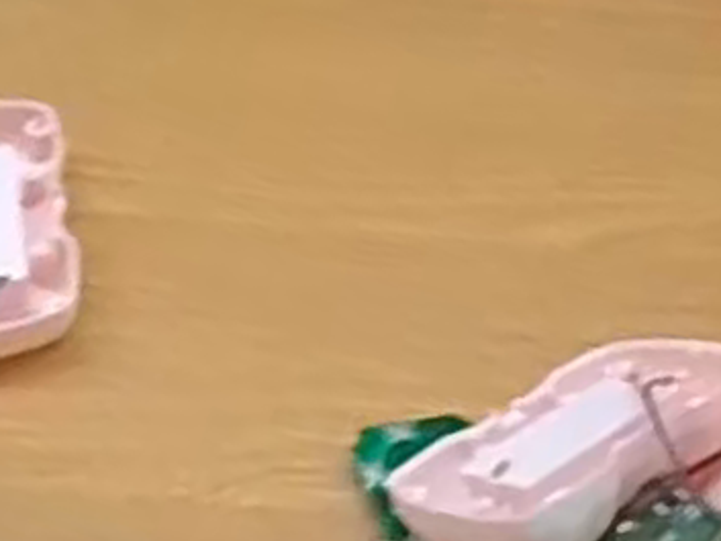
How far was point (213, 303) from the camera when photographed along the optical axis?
398mm

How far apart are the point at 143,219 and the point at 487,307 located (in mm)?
101

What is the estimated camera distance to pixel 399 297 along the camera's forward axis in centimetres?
40.7

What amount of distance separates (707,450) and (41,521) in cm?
15.6

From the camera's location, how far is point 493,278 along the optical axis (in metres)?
0.417

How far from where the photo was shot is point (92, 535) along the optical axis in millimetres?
347

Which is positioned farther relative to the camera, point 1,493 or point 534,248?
point 534,248

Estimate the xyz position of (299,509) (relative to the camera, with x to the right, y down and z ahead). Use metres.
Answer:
(-0.015, 0.058, 0.356)

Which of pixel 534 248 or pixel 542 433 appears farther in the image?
pixel 534 248

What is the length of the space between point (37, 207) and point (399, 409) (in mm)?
115

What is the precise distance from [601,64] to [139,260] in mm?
177

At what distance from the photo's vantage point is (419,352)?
0.393m

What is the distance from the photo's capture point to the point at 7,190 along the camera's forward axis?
408 millimetres

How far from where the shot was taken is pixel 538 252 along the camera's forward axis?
42.6 centimetres

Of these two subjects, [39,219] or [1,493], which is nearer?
[1,493]

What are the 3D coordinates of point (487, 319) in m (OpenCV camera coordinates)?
(0.035, 0.014, 0.405)

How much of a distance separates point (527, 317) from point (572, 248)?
3.4cm

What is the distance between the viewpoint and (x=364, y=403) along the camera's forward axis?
0.380 m

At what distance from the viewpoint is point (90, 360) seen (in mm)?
381

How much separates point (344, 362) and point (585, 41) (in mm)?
168

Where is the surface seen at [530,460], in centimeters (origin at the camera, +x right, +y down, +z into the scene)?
(3.9, 4.4, 33.7)
